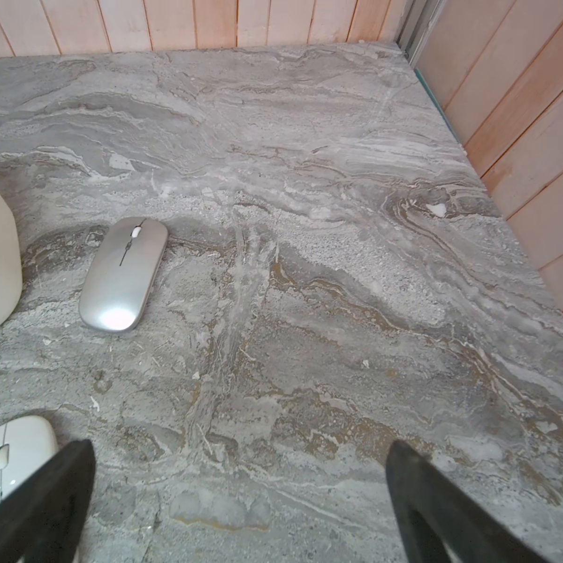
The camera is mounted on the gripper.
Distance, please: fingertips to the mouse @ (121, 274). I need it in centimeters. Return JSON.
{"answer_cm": 21.6}
